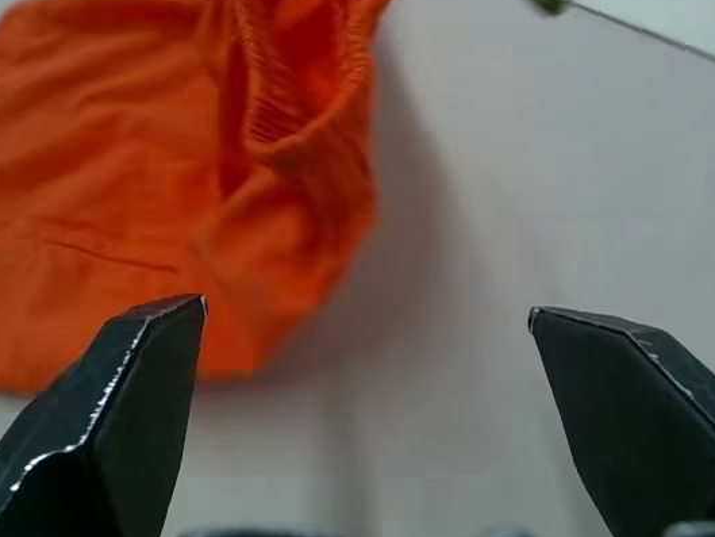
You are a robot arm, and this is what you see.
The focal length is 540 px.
**Checking: how far is the surface at column 191, row 214 from my camera right now?**
Seen from the camera, the surface at column 191, row 214 lies at a depth of 21.1cm.

**Pick the nearer of the surface at column 18, row 41 and the surface at column 341, row 429.**
Of the surface at column 18, row 41 and the surface at column 341, row 429, the shallower in depth is the surface at column 341, row 429.

**How far does the camera sit from the surface at column 318, row 498?**
Along the camera's viewing axis, the surface at column 318, row 498 is 16.0cm out.

**Quick one: depth of the surface at column 54, row 29?**
The surface at column 54, row 29 sits 29.1cm from the camera.

**Work out how far the surface at column 318, row 498 is from the surface at column 18, row 41.**
As the crow flies, the surface at column 318, row 498 to the surface at column 18, row 41 is 29.6cm.

